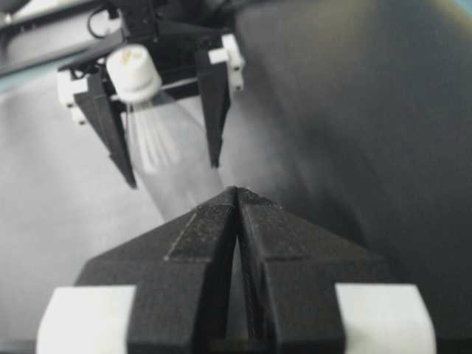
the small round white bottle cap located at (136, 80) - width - 0.032 meters
